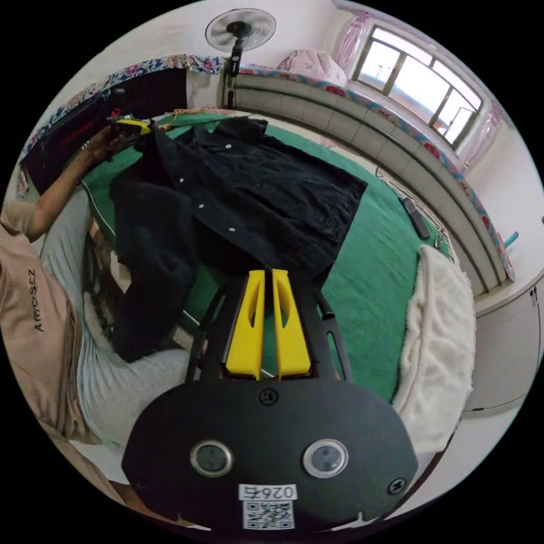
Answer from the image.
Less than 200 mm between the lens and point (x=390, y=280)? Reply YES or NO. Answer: NO.
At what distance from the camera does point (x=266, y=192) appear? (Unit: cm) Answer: 38.1 cm.
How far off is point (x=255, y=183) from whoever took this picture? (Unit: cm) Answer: 39.5 cm.
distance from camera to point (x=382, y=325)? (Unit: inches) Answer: 11.9 in.
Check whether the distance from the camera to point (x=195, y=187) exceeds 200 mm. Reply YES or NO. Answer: YES.
